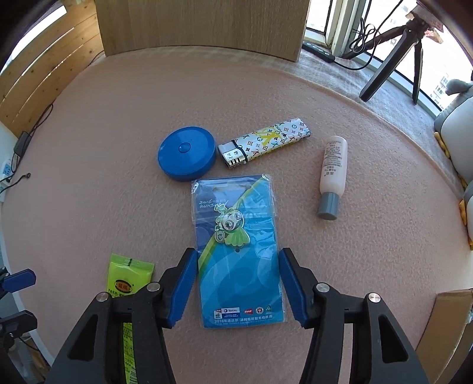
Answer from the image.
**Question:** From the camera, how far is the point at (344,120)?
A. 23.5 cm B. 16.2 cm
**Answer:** B

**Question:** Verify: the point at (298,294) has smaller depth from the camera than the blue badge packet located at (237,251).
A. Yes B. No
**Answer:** A

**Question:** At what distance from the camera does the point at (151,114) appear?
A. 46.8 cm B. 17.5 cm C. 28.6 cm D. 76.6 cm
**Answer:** B

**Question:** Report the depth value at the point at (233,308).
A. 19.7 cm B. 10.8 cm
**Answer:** B

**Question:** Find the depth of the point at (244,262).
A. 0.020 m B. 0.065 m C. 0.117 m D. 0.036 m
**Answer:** C

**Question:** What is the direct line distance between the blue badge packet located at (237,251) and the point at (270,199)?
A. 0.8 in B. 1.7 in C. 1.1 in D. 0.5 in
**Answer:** B

